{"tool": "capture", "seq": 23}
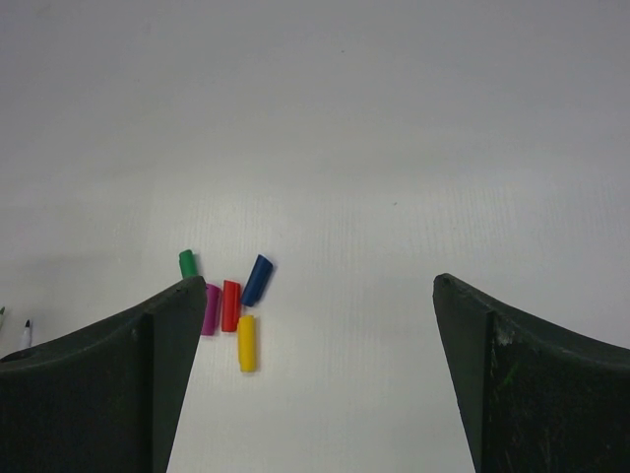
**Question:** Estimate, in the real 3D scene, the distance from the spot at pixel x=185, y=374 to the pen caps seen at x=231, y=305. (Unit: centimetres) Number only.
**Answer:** 17.9

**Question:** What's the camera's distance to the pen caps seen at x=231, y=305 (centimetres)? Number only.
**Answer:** 30.5

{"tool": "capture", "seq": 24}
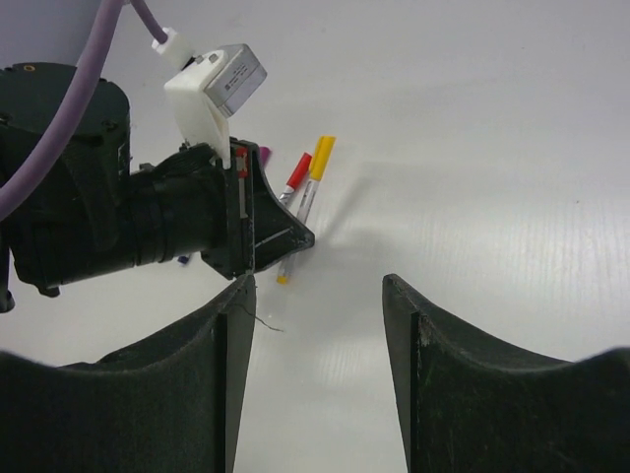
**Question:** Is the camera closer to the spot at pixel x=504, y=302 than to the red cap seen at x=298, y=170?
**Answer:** yes

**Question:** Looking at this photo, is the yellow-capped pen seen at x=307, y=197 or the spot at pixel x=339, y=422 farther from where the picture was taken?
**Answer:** yellow-capped pen seen at x=307, y=197

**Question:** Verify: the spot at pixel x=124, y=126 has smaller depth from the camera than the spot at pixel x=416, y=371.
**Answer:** no

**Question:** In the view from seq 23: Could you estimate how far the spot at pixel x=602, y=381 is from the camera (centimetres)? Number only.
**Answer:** 6.0

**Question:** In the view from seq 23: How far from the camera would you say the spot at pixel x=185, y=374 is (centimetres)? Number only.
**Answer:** 12.8

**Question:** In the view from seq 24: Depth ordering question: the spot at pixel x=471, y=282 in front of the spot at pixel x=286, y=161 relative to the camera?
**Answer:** yes

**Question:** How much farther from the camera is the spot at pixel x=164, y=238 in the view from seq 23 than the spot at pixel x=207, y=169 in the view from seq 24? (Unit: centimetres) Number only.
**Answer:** 8.5

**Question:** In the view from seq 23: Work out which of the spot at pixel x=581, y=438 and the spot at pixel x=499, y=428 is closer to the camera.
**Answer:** spot at pixel x=581, y=438

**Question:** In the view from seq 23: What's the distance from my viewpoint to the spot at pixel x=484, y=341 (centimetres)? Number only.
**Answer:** 10.3

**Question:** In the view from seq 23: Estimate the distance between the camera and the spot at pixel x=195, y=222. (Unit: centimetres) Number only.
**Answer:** 34.4

